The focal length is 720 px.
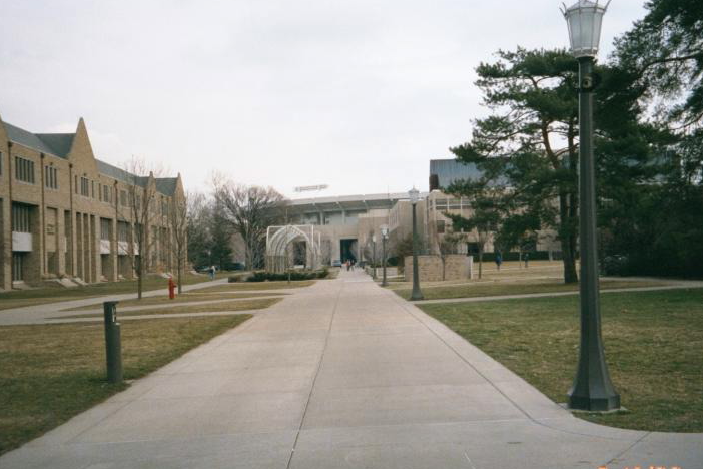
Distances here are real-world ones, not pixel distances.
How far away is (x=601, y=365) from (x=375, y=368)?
402cm

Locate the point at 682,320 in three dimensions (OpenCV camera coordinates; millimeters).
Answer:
(7319, 1894, 15751)

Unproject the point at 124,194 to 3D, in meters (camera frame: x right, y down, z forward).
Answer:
(-22.27, -3.88, 71.16)

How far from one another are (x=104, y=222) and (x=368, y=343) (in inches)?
2358

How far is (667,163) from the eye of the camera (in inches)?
913

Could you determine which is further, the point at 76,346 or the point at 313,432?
the point at 76,346

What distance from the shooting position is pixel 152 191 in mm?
56121

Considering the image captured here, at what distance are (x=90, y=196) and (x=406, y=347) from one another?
56.9m

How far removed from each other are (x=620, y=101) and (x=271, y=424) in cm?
1854

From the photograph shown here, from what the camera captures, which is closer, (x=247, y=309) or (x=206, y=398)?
(x=206, y=398)

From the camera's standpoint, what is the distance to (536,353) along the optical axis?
1177cm

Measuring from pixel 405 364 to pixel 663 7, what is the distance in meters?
16.3

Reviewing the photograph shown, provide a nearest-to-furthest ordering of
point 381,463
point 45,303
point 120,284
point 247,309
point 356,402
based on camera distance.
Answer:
1. point 381,463
2. point 356,402
3. point 247,309
4. point 45,303
5. point 120,284

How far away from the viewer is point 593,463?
551 cm

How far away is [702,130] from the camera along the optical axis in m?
22.1

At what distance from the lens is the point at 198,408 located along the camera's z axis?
840 centimetres

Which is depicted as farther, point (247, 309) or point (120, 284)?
point (120, 284)

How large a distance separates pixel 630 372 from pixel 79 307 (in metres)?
25.6

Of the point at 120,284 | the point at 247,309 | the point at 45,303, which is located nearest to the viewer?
the point at 247,309

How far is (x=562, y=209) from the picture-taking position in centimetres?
3086

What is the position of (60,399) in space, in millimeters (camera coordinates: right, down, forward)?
(-3742, 2121, 9300)

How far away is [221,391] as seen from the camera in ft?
30.9

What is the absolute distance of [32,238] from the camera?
5312 centimetres
